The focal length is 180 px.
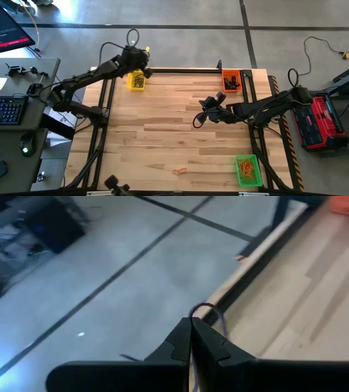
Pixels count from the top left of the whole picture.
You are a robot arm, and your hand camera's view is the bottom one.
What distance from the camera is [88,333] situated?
1.48m

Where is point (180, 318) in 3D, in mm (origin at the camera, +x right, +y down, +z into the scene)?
(35, 172, 1337)

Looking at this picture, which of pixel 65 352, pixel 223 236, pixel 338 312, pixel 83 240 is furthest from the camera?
pixel 83 240

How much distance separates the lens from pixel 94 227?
7.823 feet

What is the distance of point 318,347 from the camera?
27.3 cm

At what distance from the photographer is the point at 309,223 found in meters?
0.41

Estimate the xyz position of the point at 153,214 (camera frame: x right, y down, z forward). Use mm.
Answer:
(-275, -1012, 2189)

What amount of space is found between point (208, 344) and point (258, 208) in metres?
2.09

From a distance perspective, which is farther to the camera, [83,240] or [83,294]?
[83,240]

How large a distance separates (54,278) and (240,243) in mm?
2036

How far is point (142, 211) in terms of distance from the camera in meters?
2.30

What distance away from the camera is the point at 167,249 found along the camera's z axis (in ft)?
5.85

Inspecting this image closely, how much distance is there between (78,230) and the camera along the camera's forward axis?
229.7 cm

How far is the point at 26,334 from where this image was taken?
1648 millimetres

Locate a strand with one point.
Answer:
(223, 326)

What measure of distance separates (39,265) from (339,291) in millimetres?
2805

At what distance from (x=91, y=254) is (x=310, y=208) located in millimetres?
2119

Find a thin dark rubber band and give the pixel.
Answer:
(205, 309)

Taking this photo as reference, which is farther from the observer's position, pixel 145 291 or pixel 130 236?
pixel 130 236
